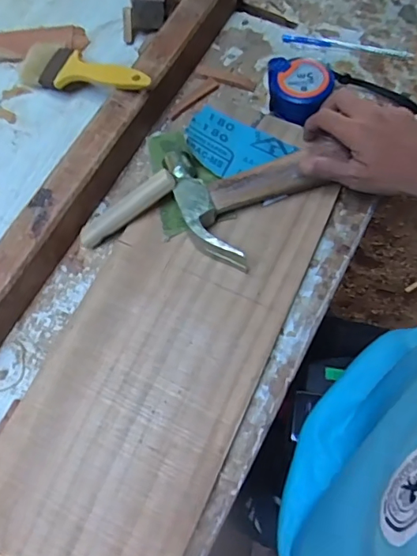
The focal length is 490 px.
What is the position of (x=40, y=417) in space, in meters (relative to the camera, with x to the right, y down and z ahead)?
(-0.132, 0.109, 0.394)

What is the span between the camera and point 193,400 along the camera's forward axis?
1.285 ft

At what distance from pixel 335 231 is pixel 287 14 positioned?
271 millimetres

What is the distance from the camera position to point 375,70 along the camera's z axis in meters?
0.509

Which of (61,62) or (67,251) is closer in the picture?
(67,251)

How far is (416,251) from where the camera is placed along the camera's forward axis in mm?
1262

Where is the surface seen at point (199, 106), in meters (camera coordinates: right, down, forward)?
(-0.009, -0.176, 0.499)

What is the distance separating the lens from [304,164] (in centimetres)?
41.7

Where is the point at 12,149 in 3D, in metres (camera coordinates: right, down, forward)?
(-0.200, -0.131, 0.501)

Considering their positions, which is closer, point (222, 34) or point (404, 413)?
point (404, 413)

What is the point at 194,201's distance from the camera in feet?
1.364

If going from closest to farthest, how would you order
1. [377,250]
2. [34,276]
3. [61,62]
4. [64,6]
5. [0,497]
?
[0,497], [34,276], [61,62], [64,6], [377,250]

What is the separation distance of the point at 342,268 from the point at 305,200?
0.070 metres

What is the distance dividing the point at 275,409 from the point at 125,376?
0.124 meters

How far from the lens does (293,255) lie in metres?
0.429

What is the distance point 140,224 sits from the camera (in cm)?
44.1

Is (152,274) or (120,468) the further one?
(152,274)

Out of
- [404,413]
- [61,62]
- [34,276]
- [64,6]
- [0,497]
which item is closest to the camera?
[404,413]

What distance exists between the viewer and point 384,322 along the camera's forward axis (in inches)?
47.18

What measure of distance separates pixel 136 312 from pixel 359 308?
0.902 meters

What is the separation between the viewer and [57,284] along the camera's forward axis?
44.9 cm

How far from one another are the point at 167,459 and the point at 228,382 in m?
0.074
